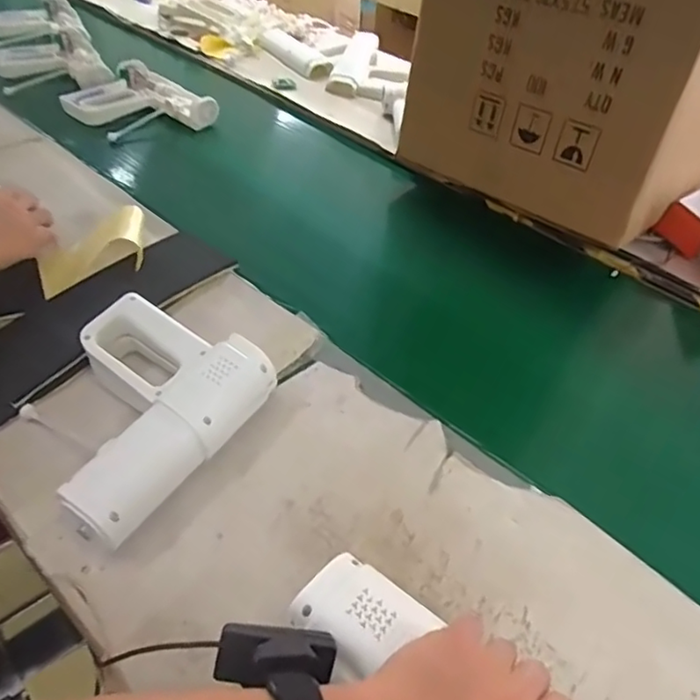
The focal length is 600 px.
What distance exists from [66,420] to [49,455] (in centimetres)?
4.6

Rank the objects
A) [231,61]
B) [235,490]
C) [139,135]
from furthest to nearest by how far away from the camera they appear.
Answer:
1. [231,61]
2. [139,135]
3. [235,490]

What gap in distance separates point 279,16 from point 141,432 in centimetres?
132.3

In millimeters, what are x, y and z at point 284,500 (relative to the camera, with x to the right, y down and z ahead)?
(-57, 131, 524)

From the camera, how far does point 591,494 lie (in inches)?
33.64

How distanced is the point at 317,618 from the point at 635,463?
23.72 inches

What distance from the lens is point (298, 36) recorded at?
4.629ft

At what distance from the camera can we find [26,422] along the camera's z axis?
1.854ft

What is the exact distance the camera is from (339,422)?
584mm

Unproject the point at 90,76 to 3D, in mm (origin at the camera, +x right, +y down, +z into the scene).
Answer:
(-510, -538, 1181)

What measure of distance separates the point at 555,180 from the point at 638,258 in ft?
0.527

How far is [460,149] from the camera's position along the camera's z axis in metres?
0.856

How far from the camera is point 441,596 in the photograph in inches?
18.55

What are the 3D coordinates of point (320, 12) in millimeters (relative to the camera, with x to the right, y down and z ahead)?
(-99, -1135, 2025)

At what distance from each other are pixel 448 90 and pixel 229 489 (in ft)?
2.047

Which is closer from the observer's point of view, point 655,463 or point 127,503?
point 127,503

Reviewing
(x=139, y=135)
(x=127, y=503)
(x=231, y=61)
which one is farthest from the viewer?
(x=231, y=61)

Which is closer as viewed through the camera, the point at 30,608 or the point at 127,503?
the point at 127,503

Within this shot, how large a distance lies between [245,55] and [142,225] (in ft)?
2.497

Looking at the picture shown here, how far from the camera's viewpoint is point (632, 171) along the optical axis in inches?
28.03

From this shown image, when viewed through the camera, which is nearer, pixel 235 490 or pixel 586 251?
pixel 235 490

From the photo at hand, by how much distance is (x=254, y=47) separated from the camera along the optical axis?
1.328 metres

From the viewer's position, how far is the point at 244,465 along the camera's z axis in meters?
0.545
